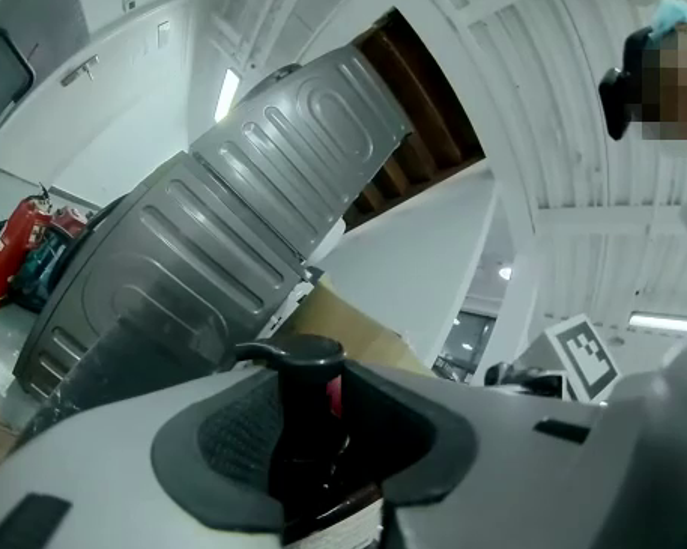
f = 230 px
(1) Tell me if the spot at (x=375, y=242) is farther away than the spot at (x=118, y=376). Write 1 for yes and 0 for no.
Solution: 1
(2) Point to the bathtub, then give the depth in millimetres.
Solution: I can't find the bathtub in this picture.
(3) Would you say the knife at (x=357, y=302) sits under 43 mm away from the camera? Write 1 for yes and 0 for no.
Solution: I can't answer that: there isn't a knife in the photo.
